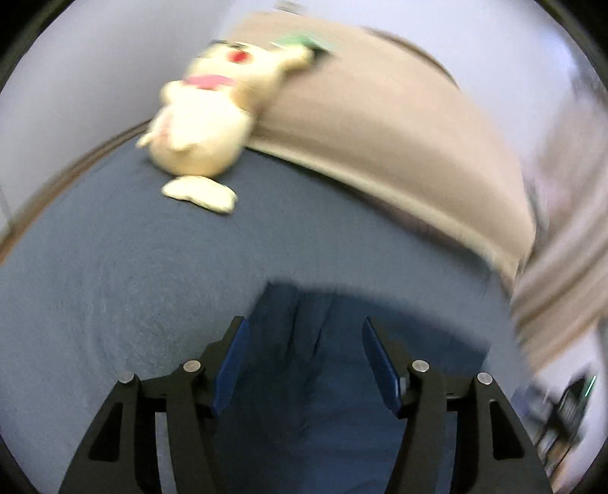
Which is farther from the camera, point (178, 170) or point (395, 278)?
point (395, 278)

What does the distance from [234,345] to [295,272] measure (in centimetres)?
24.9

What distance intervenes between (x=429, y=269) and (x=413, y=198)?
18.0 centimetres

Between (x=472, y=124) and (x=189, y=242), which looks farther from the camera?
(x=472, y=124)

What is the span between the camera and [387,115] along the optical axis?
1.343ft

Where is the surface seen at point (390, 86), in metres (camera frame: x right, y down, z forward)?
(0.205, -0.407, 0.404)

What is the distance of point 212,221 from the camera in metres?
0.325

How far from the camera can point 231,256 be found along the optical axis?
0.302 meters

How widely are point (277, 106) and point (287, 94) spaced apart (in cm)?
3.6

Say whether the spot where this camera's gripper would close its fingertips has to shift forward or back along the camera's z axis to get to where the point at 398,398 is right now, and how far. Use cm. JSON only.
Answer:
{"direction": "back", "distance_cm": 6.7}

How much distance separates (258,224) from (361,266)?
0.193 m

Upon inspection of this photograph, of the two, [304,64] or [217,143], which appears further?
[304,64]

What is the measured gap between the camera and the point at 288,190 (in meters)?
0.457

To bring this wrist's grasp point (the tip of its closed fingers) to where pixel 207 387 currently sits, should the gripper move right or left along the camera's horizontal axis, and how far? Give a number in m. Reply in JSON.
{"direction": "left", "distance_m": 0.032}

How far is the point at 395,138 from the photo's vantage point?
0.425 metres

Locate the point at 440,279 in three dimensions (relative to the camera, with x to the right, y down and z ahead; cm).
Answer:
(34.5, 5.1, 51.2)

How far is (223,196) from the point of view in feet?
1.084

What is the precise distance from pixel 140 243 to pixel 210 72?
30.4 cm

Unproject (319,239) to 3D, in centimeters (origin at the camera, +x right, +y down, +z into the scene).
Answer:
(2.8, -3.5, 40.3)

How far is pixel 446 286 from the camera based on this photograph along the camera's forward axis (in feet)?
1.667

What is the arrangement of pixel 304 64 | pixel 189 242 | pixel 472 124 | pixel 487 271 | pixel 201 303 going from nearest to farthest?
pixel 201 303 < pixel 189 242 < pixel 304 64 < pixel 472 124 < pixel 487 271

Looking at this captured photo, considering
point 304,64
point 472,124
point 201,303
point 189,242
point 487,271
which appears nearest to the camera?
point 201,303

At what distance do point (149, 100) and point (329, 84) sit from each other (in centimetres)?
128.3

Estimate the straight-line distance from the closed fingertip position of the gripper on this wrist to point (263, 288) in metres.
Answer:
0.172

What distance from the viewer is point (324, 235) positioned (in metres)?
0.415

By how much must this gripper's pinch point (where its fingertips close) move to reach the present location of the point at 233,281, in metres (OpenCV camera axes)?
(-0.088, -0.008, 0.152)

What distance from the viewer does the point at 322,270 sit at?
0.359 metres
